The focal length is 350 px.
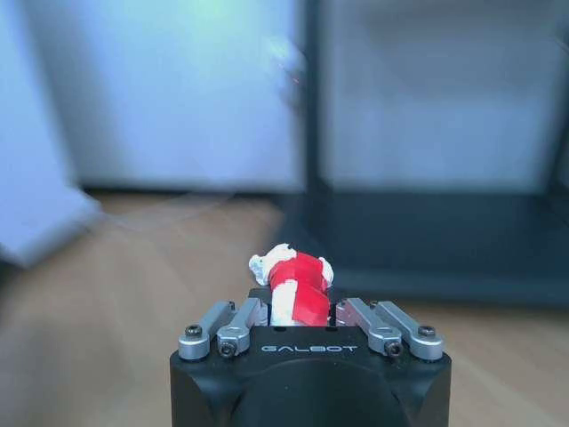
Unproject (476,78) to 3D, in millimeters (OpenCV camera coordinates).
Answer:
(450, -316, 790)

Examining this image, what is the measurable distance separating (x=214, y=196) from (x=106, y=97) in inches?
16.65

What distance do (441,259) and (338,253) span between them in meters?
0.180

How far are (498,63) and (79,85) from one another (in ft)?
3.613

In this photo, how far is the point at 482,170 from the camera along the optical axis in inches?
34.40

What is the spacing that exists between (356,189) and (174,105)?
0.557 metres

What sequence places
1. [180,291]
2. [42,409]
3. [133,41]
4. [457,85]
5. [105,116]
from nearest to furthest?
[42,409] < [180,291] < [457,85] < [133,41] < [105,116]

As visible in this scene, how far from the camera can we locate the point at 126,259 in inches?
32.40

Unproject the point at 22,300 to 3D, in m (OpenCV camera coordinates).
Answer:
(-0.523, 0.170, 0.697)

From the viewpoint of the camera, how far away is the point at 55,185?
808 millimetres

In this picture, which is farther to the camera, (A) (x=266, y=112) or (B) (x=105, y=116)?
(B) (x=105, y=116)

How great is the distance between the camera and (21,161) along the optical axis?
71.9 cm

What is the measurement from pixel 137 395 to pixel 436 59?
886mm

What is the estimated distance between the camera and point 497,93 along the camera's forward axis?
79.5 centimetres

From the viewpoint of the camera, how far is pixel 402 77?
32.39 inches

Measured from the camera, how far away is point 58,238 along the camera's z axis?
3.009 feet

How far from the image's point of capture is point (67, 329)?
2.025 feet

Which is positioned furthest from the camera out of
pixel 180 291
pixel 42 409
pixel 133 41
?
pixel 133 41

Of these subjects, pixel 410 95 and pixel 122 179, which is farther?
pixel 122 179

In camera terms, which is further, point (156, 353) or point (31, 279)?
point (31, 279)

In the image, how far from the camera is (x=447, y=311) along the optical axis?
24.11 inches

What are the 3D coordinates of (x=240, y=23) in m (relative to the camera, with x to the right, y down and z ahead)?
(-0.098, -0.472, 0.845)

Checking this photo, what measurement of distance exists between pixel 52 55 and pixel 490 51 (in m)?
1.143
